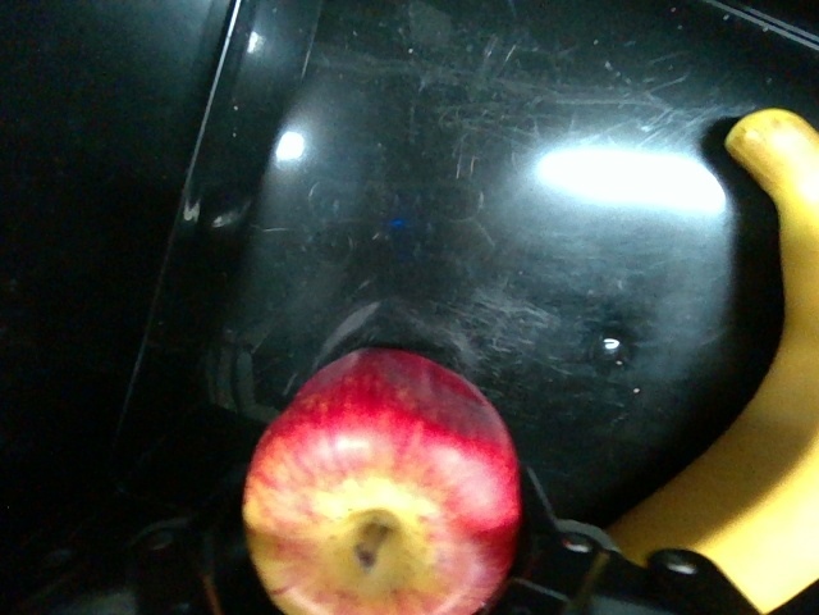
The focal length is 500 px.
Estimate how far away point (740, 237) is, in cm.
16.0
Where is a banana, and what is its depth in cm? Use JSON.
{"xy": [740, 506], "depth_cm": 14.7}
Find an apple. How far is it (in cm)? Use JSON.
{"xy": [381, 505], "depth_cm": 11.5}
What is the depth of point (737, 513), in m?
0.146
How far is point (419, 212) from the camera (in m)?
0.159
